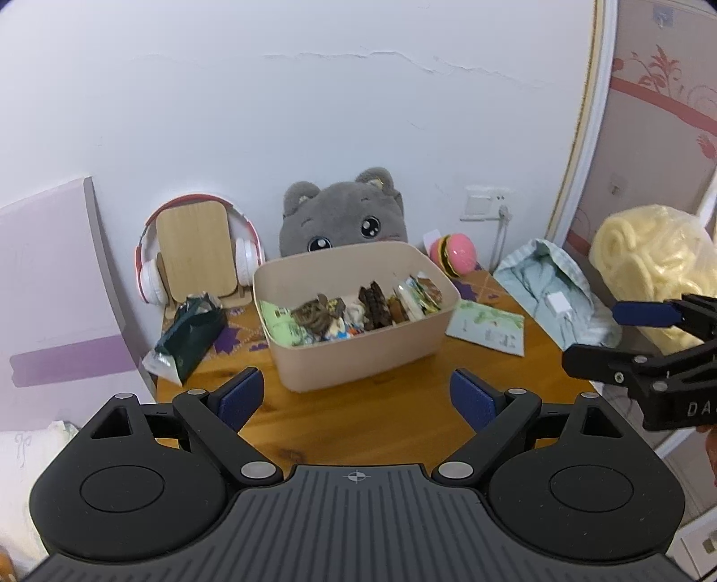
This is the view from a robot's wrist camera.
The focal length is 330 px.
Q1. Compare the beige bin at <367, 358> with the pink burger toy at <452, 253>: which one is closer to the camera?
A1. The beige bin.

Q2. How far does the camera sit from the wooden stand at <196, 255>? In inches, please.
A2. 21.5 inches.

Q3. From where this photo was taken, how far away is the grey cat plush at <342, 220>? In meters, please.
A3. 0.599 meters.

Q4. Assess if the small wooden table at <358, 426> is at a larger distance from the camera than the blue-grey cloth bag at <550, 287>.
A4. No.

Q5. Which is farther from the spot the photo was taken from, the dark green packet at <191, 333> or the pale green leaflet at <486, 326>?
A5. The pale green leaflet.

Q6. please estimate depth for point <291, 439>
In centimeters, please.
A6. 41.6 centimeters.

